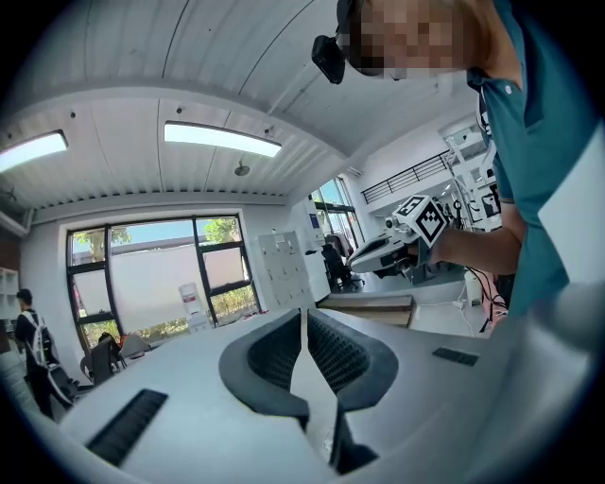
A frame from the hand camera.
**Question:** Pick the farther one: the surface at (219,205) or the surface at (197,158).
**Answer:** surface at (219,205)

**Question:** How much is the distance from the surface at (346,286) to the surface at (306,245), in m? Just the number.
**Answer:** 1.65

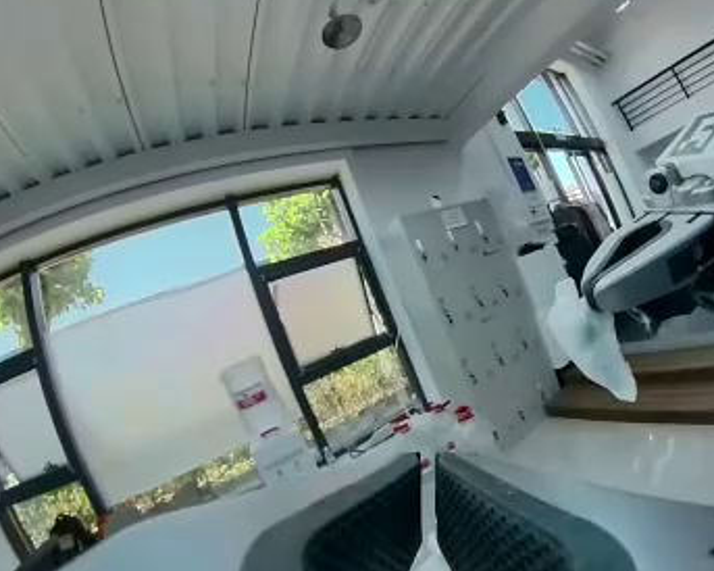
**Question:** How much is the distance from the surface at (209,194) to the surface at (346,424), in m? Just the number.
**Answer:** 2.36

